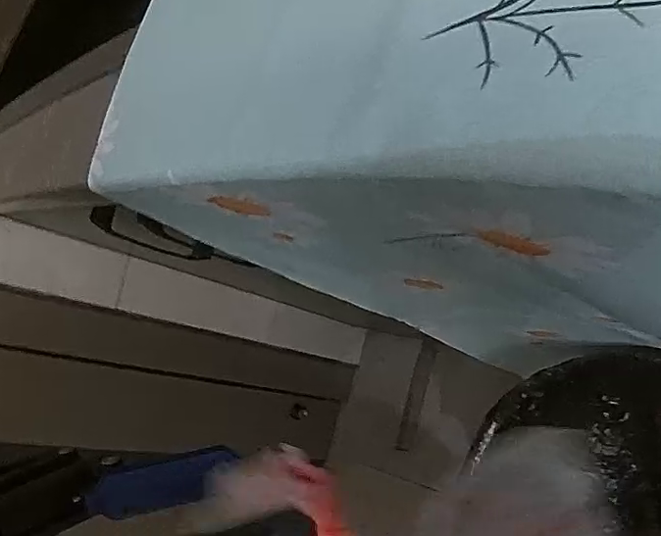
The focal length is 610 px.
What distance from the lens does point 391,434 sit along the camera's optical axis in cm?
111.0

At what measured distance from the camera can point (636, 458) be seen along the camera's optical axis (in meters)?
0.471

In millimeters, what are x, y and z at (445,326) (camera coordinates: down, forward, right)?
(42, 430, 83)

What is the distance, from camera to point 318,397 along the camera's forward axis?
115.2 cm

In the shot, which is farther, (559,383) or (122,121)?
(559,383)

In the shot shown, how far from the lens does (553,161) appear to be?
0.114 meters

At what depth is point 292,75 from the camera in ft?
0.589

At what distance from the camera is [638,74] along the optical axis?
0.348ft

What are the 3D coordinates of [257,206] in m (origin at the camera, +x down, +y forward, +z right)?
(-0.023, 0.220, -0.027)

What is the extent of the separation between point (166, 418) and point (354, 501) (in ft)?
1.451

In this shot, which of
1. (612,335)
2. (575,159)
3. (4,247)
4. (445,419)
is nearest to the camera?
(575,159)

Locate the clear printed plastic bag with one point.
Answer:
[531, 533]

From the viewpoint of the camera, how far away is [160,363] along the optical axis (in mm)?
886

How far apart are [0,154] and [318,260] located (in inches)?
12.03

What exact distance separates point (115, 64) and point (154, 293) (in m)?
0.606

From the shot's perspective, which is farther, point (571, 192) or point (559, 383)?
point (559, 383)

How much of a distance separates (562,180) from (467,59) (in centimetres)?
4.2

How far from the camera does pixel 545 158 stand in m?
0.115
